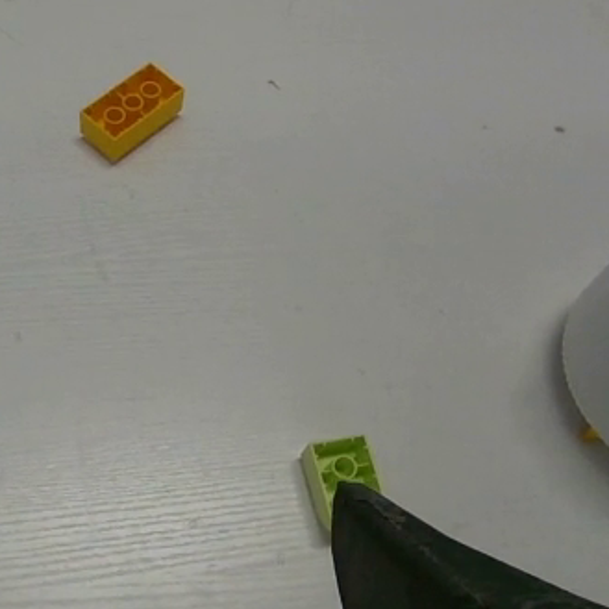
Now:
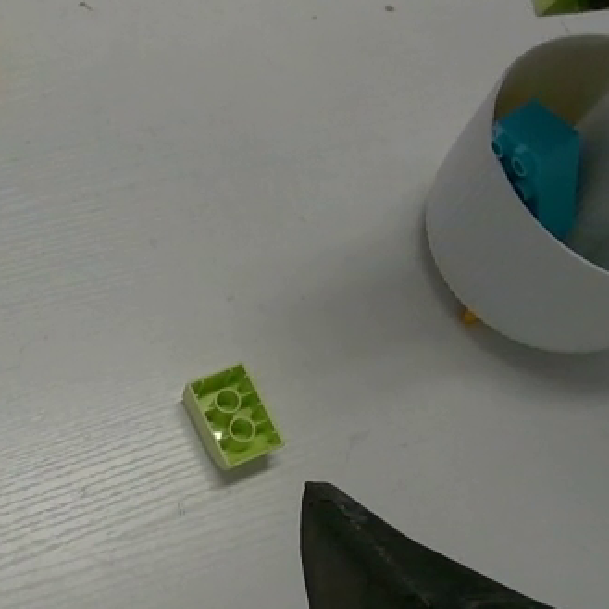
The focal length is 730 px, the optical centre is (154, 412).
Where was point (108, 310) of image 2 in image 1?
[246, 361]
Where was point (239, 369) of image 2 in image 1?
[360, 440]
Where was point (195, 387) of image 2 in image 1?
[316, 448]
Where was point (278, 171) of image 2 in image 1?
[426, 264]
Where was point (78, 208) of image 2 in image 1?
[235, 264]
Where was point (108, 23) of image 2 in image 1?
[291, 103]
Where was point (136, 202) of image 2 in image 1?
[288, 269]
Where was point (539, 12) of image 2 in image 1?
out of view
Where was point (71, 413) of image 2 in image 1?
[196, 449]
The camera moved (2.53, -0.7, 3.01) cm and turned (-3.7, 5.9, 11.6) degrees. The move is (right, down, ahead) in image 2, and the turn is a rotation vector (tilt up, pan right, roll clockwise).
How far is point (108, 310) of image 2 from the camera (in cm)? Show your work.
Same point in image 1: (246, 361)
Lens distortion: small
Without the rotation = (246, 361) rotated by (3.7, -5.9, -11.6) degrees = (154, 304)
Disparity in x = 154 − 108 = 46 px
Pixels from centre = 154 − 154 = 0 px
Depth = (focal length × move right − pixels from centre × move ahead) ÷ disparity = (730 × 2.53 − 0 × 3.01) ÷ 46 = (1846.9 − 0) ÷ 46 = 1846.9 ÷ 46 = 40.1 cm
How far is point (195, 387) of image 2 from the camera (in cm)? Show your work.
Same point in image 1: (316, 448)
Lens distortion: small
Without the rotation = (316, 448) rotated by (3.7, -5.9, -11.6) degrees = (238, 376)
Disparity in x = 238 − 195 = 43 px
Pixels from centre = 238 − 154 = 84 px
Depth = (focal length × move right − pixels from centre × move ahead) ÷ disparity = (730 × 2.53 − 84 × 3.01) ÷ 43 = (1846.9 − 252.84) ÷ 43 = 1594.06 ÷ 43 = 37.1 cm
